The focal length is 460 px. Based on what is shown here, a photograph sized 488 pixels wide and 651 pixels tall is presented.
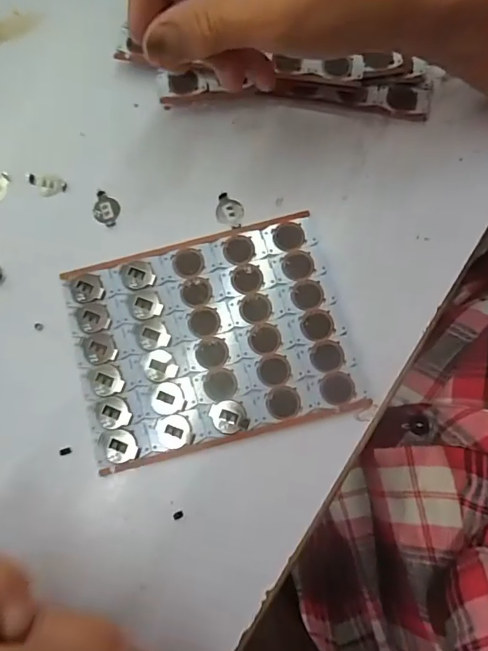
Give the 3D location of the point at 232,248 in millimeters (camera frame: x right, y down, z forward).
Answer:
(-8, -45, 267)

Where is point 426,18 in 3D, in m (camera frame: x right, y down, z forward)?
(0.078, -0.133, 0.210)

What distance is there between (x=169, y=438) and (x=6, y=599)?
9.8 cm

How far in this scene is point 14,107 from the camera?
282mm

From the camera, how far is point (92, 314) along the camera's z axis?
25.1 centimetres

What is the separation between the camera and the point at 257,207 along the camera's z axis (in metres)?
0.276

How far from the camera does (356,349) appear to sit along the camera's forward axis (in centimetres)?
25.6

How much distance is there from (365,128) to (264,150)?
2.50 inches

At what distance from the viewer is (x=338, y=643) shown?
1.157ft

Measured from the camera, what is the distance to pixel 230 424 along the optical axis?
24.0 cm

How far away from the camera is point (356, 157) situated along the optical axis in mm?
288

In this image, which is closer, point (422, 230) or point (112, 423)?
point (112, 423)

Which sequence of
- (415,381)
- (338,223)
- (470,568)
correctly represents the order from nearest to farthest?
(470,568) → (338,223) → (415,381)

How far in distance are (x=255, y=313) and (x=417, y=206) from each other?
4.58 inches

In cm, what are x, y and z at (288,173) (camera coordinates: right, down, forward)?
(2.6, -9.2, 28.3)

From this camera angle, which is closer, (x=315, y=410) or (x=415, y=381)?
(x=315, y=410)

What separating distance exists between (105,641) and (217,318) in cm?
15.9

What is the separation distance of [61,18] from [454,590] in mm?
403

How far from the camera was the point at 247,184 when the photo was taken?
28.2 centimetres

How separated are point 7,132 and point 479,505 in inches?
13.79

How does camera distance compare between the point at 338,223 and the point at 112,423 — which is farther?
the point at 338,223

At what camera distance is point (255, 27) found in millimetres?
192

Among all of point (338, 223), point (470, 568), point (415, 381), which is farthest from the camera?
point (415, 381)
